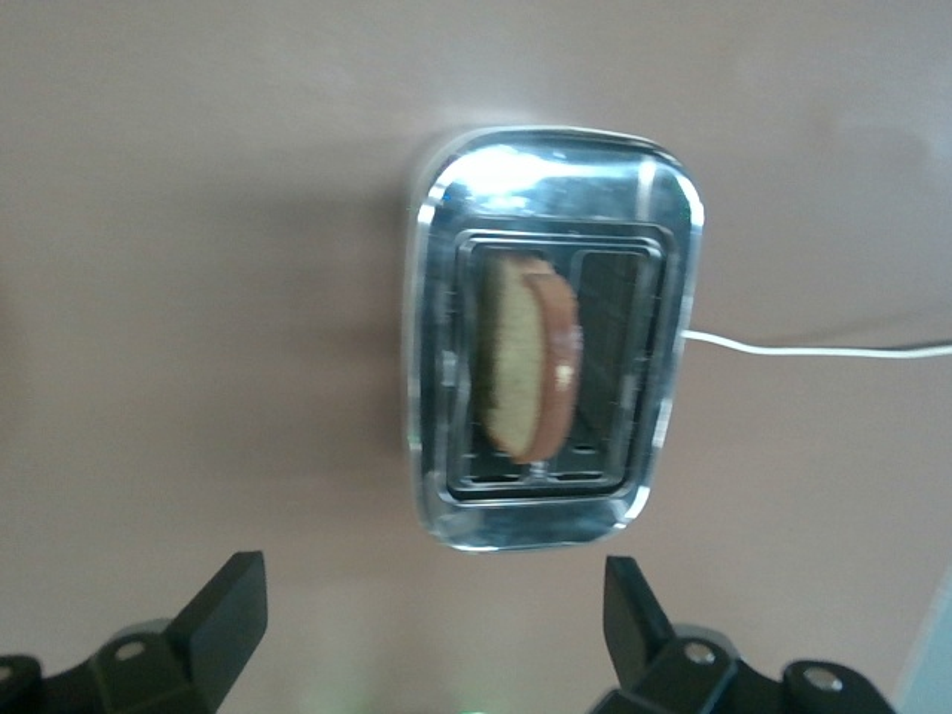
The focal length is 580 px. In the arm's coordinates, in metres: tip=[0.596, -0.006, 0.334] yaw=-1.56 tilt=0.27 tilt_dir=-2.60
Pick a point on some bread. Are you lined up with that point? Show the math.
Bread: pixel (530, 333)
Going straight down, the gripper lands at: (416, 370)
Offset right in the picture ≈ 0.054 m
Offset up in the picture ≈ 0.029 m
Picture right, in the arm's axes = (cos(yaw), sin(yaw)) = (cos(-1.56), sin(-1.56)) = (0.011, -1.000)
Picture up, in the arm's axes = (-sin(yaw), cos(yaw)) = (1.000, 0.011)
Move = offset right × picture right + offset up × picture up = 0.054 × (0.011, -1.000) + 0.029 × (1.000, 0.011) = (0.030, -0.054) m
New position = tip + move = (0.596, -0.006) + (0.030, -0.054) = (0.626, -0.060) m
Length of the move = √(0.030² + (-0.054)²) = 0.062 m
Lined up (within 0.02 m)? 0.062 ≥ 0.02, so no
